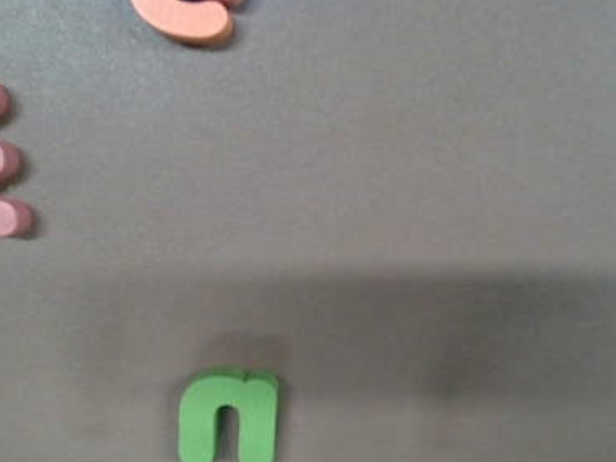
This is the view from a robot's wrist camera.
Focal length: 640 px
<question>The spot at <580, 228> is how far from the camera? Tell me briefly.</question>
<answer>About 15cm from the camera.</answer>
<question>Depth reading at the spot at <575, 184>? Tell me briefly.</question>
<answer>It's roughly 15cm from the lens.</answer>
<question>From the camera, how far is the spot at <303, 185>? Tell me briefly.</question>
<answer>Roughly 15cm from the viewpoint.</answer>
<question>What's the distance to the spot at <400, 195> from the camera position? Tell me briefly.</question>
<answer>About 15cm from the camera.</answer>
